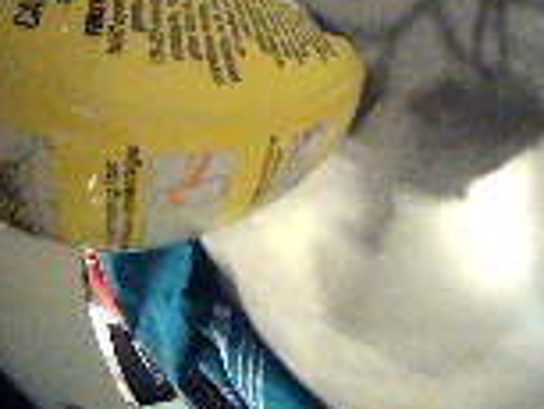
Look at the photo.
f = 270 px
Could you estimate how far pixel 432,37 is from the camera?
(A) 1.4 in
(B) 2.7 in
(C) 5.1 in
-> (B)
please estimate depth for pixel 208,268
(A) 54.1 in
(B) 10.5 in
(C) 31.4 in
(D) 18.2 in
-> (B)
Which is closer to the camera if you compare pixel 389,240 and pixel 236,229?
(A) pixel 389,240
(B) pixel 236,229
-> (A)
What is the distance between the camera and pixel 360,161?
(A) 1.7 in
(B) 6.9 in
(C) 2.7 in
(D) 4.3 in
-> (D)
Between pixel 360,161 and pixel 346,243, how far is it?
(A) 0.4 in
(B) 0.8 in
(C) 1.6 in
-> (C)
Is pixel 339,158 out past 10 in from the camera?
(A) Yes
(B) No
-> (B)
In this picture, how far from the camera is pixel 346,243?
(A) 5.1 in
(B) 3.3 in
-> (A)
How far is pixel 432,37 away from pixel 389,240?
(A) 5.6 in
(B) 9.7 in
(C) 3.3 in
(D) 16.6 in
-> (C)
